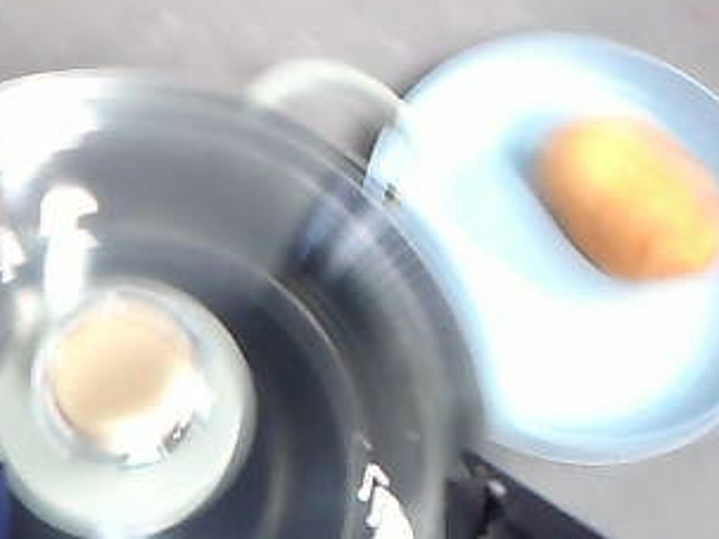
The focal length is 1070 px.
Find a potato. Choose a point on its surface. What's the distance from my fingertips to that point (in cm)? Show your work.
Where the fingertips would meet: pixel (228, 492), depth ≈ 13.3 cm
Potato: pixel (632, 198), depth ≈ 46.9 cm
Ahead = object depth - fingertip depth = 46.9 - 13.3 = 33.6 cm
Right of the fingertips ≈ 17.5 cm
Down from the fingertips ≈ -6.0 cm
Straight-line distance = √(ahead² + right² + down²) = √(33.6² + 17.5² + (-6.0)²) = 38.4 cm
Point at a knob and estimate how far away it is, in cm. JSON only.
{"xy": [117, 378], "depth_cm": 28.1}
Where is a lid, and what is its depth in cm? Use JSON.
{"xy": [93, 440], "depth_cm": 28.0}
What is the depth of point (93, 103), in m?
0.364
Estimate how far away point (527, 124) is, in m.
0.534
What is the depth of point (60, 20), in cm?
54.0
